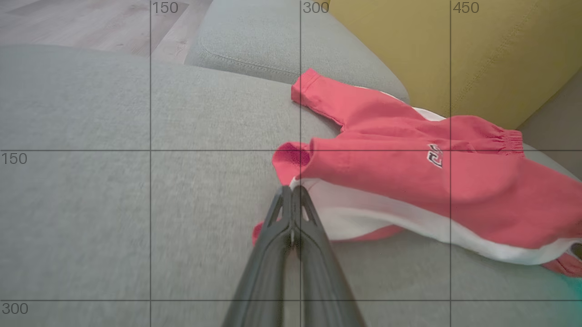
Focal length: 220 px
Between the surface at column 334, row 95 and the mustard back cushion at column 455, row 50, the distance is 19.0 inches.
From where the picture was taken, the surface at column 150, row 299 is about 4.0 inches away.
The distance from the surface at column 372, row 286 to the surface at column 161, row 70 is 11.6 inches.
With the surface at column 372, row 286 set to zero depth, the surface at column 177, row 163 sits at 0.9 inches.
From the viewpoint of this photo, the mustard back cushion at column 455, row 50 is 20.5 inches away.
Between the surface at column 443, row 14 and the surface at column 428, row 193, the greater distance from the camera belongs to the surface at column 443, row 14.
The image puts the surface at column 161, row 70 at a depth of 9.8 inches.
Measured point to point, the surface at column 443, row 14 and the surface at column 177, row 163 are 29.3 inches apart.
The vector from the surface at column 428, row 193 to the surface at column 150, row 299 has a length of 6.2 inches.
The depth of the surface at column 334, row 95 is 10.1 inches.
